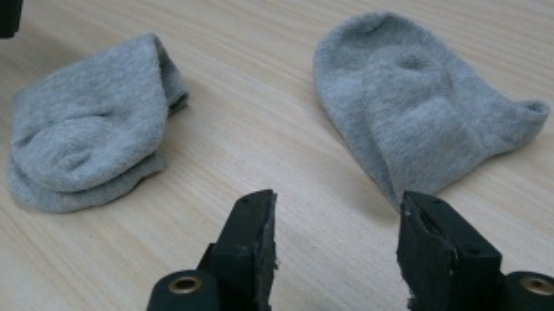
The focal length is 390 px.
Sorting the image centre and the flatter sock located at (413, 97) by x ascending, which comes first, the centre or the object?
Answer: the centre
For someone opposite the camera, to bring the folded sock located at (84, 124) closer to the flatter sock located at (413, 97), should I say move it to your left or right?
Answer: left
